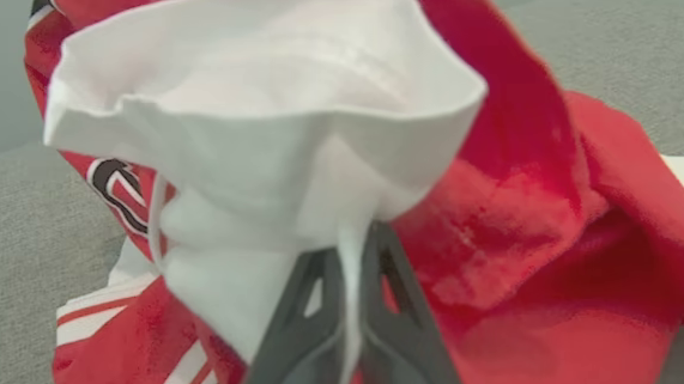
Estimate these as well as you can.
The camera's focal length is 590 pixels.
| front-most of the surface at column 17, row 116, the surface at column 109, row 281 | the surface at column 109, row 281 |
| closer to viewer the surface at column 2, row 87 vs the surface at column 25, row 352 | the surface at column 25, row 352 |
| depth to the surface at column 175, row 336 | 19.0 centimetres |
